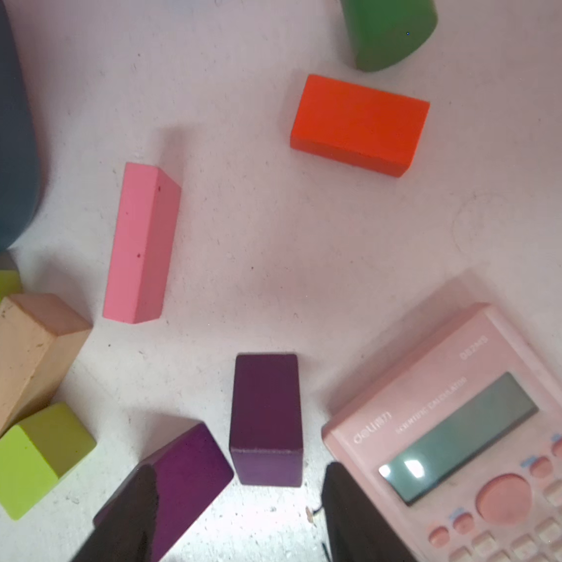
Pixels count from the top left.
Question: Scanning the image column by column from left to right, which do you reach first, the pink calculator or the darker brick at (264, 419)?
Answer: The darker brick.

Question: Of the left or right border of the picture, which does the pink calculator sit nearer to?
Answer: Right.

